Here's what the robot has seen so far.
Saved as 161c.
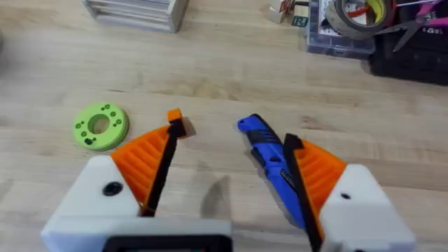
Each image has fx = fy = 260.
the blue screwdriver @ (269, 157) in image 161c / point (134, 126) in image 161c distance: 9.7 inches
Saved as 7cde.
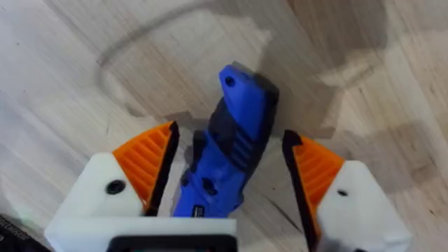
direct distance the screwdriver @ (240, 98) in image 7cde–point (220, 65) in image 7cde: 1.6 inches
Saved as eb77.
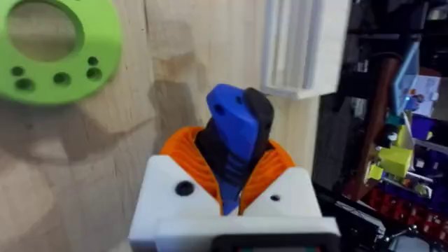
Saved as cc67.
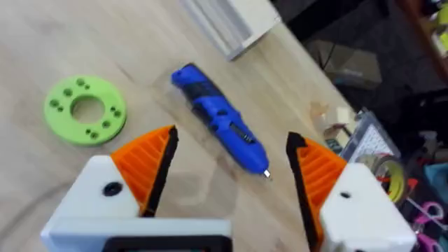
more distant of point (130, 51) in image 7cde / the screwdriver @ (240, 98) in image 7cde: point (130, 51) in image 7cde
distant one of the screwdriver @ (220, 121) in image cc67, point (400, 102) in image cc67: point (400, 102) in image cc67
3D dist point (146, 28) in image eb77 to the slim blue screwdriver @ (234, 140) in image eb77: 4.6 inches
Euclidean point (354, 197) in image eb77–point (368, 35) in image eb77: 84.7 inches
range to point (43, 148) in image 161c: 17.5 inches
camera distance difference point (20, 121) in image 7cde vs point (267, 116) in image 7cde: 2.5 inches
